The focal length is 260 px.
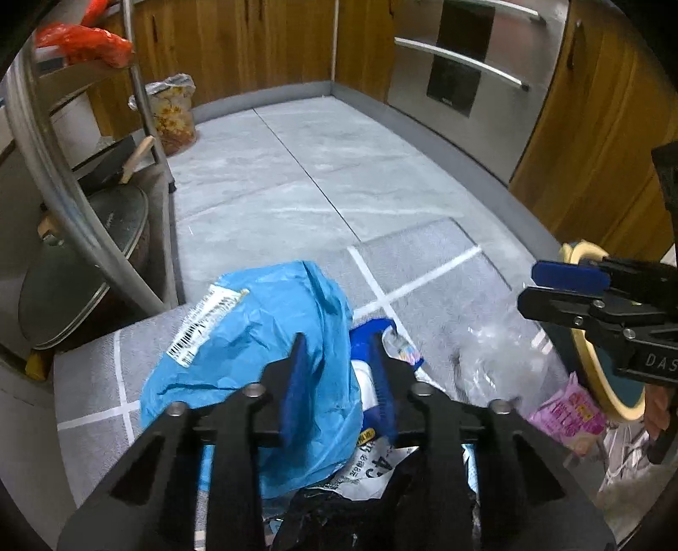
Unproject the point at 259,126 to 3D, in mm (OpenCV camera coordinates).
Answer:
(-320, -622, 915)

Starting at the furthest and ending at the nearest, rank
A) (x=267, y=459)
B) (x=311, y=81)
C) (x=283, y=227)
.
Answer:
(x=311, y=81)
(x=283, y=227)
(x=267, y=459)

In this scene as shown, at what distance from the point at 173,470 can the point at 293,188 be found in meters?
0.691

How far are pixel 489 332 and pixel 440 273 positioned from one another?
0.074 m

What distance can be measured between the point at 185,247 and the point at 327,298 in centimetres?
51.6

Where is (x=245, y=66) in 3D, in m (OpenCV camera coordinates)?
(-0.419, -0.969, 0.847)

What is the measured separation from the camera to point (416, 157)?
810mm

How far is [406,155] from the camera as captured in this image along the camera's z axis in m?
0.814

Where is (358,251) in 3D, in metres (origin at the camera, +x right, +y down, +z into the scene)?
(0.021, -0.025, 0.247)

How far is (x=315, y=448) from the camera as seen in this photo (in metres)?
0.100

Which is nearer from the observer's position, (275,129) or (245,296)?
(245,296)

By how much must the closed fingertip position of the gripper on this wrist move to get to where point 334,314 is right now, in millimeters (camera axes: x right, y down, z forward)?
(-1, -12, 30)

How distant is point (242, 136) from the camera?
0.864 metres

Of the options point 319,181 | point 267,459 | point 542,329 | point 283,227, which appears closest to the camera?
point 267,459

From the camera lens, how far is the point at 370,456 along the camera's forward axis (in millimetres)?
128

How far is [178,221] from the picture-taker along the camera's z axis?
1.927ft

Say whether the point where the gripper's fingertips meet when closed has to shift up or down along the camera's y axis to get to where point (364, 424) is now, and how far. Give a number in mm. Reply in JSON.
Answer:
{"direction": "down", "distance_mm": 54}

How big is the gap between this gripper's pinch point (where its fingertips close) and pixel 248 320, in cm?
6.2

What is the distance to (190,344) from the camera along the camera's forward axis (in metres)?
0.150

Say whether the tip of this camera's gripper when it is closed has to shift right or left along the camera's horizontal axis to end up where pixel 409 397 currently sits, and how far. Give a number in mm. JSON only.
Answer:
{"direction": "right", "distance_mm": 24}

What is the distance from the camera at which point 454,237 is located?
0.865 ft

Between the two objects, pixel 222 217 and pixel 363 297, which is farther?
pixel 222 217

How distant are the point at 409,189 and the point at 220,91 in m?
0.988

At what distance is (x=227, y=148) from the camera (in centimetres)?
80.7

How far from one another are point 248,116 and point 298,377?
1.259m

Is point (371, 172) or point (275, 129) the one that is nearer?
point (371, 172)

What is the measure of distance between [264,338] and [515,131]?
719 millimetres
